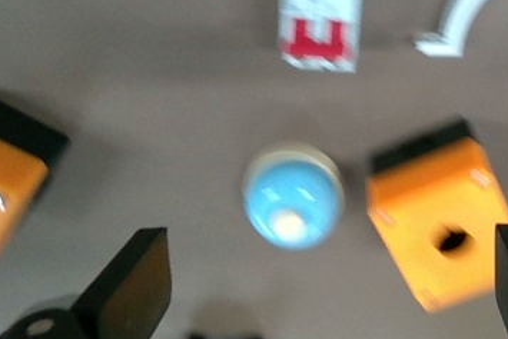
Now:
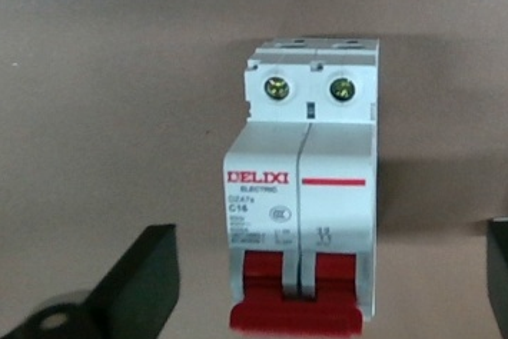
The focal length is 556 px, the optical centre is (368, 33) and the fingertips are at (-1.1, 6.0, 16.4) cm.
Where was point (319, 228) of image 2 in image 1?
[333, 9]
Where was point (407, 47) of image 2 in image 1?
out of view
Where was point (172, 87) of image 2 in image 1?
out of view
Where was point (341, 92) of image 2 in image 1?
out of view
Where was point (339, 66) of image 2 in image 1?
out of view
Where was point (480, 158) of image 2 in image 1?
out of view
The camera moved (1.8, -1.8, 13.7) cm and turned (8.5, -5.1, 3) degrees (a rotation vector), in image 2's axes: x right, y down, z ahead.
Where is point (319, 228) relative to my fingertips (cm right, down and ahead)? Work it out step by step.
In image 1: (333, 9)
Lens distortion: small
With the camera's turn undone = (333, 9) rotated by (-8.5, 5.1, -3) degrees = (384, 92)
Disparity in y = 92 - 228 = -136 px
Pixels from centre = 92 - 33 = 59 px
Depth = (focal length · move down - pixels from centre · move ahead) / disparity = (556 · (-1.8) - 59 · 13.7) / (-136) = (-1000.8 - 808.3) / (-136) = -1809.1 / (-136) = 13.3 cm
Right of the camera = (x - centre x) · depth / focal length = (319 - 368) · 13.3 / 556 = -1.2 cm
Down from the camera = (y - centre y) · depth / focal length = (228 - 33) · 13.3 / 556 = 4.7 cm
From the fingertips = (right, down, depth) - fingertips = (-1.2, 4.7, 13.3) - (-1.1, 6.0, 16.4) = (-0.1, -1.3, -3.1) cm
Would the fingertips close on that exact spot? maybe
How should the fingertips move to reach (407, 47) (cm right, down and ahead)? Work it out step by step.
In image 1: out of view, so can't triangulate
Estimated depth ≈ 18.8 cm
Right of the camera = (x - centre x) · depth / focal length = (407 - 368) · 18.8 / 556 = 1.3 cm
Down from the camera = (y - centre y) · depth / focal length = (47 - 33) · 18.8 / 556 = 0.5 cm
From the fingertips = (right, down, depth) - fingertips = (1.3, 0.5, 18.8) - (-1.1, 6.0, 16.4) = (2.4, -5.5, 2.4) cm
Would the fingertips close on that exact spot? no
